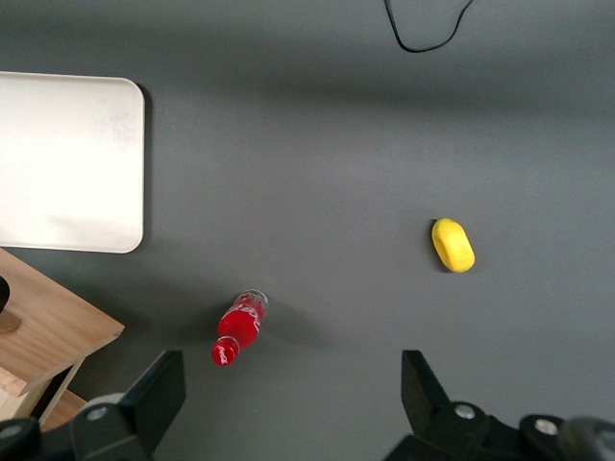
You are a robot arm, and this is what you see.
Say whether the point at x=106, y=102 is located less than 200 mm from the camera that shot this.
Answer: no
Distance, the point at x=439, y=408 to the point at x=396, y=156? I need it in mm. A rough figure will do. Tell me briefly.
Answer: The distance is about 514 mm.
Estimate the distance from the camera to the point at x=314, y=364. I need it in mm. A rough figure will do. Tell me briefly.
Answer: 612 mm.
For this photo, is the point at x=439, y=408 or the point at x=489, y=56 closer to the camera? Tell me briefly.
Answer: Looks like the point at x=439, y=408.
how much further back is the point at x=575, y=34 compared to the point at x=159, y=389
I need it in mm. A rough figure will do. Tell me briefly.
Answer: 441 mm farther.
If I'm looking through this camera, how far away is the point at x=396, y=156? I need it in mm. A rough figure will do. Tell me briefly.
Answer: Looks like 578 mm.
